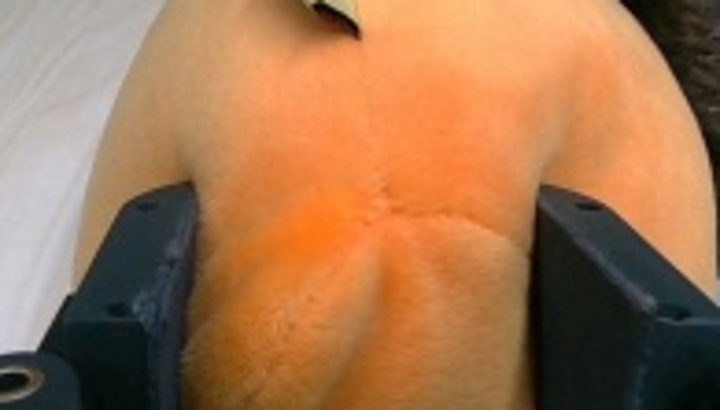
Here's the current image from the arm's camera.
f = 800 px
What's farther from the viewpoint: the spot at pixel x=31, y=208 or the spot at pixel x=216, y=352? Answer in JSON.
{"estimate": "spot at pixel x=31, y=208"}
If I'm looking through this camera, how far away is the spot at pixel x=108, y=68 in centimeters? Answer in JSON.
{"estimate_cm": 26.5}
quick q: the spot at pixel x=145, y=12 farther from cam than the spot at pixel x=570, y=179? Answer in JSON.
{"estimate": true}
